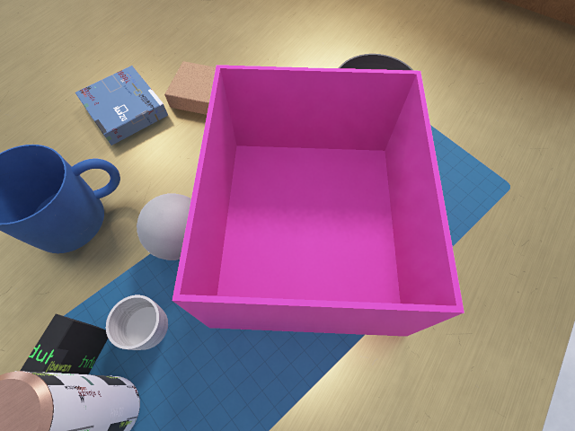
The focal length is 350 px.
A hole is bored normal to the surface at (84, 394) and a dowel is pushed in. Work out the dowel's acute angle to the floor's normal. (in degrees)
90 degrees
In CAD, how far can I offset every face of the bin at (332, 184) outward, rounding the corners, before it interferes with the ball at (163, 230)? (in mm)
10 millimeters
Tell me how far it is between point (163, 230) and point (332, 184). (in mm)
194 millimeters
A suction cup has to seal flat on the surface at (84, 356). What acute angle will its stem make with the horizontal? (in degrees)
0 degrees
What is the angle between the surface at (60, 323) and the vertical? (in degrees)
90 degrees
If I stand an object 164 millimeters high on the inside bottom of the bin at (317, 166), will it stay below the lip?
No
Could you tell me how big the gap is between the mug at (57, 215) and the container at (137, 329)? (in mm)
94 millimeters
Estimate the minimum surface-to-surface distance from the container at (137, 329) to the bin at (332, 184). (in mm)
38 millimeters
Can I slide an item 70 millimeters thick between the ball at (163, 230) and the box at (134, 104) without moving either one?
Yes
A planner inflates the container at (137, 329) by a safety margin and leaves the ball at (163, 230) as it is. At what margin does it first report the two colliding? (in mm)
38 millimeters
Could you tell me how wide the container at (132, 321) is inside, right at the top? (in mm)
42 millimeters
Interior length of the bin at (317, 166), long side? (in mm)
212 millimeters
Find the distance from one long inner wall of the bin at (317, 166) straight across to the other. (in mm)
182 millimeters
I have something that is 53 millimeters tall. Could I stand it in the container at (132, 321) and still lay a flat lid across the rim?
No
